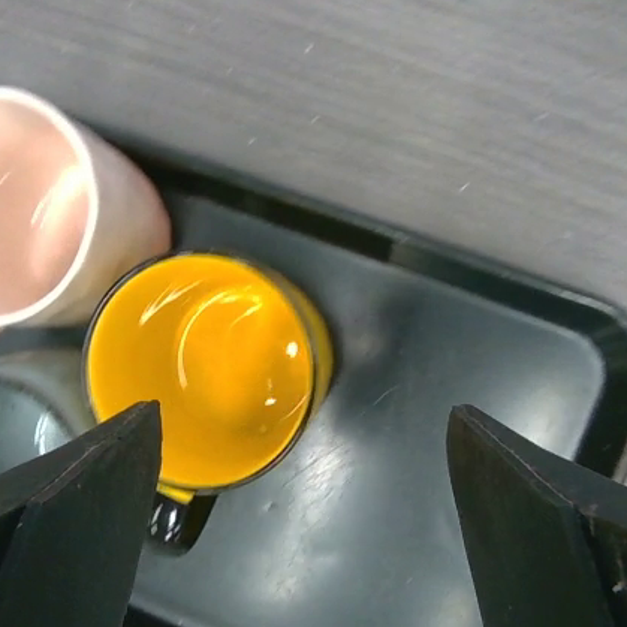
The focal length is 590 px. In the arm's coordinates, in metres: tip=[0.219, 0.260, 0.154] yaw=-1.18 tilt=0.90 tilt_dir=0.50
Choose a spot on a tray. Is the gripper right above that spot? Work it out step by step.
Tray: at (323, 582)
Spot straight below the gripper: (346, 388)
Offset right in the picture ~ -0.012 m
Offset up in the picture ~ -0.097 m
Picture right, in the arm's axes = (cos(yaw), sin(yaw)) = (cos(-1.18), sin(-1.18)) = (0.381, -0.925)
Picture up, in the arm's axes = (-sin(yaw), cos(yaw)) = (0.925, 0.381)
Move = offset right * picture right + offset up * picture up = -0.012 * (0.381, -0.925) + (-0.097) * (0.925, 0.381) = (-0.094, -0.026) m
New position = tip + move = (0.219, 0.260) + (-0.094, -0.026) = (0.125, 0.234) m
Distance to move = sqrt((-0.094)**2 + (-0.026)**2) = 0.098 m
Lined up (within 0.02 m)? 0.098 >= 0.02, so no
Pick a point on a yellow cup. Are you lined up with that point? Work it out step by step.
Yellow cup: at (210, 335)
Spot straight below the gripper: (346, 388)
Offset right in the picture ~ -0.055 m
Offset up in the picture ~ 0.024 m
Picture right, in the arm's axes = (cos(yaw), sin(yaw)) = (cos(-1.18), sin(-1.18)) = (0.381, -0.925)
Picture up, in the arm's axes = (-sin(yaw), cos(yaw)) = (0.925, 0.381)
Move = offset right * picture right + offset up * picture up = -0.055 * (0.381, -0.925) + 0.024 * (0.925, 0.381) = (0.001, 0.060) m
New position = tip + move = (0.219, 0.260) + (0.001, 0.060) = (0.220, 0.320) m
Distance to move = sqrt(0.001**2 + 0.060**2) = 0.060 m
Lined up (within 0.02 m)? 0.060 >= 0.02, so no
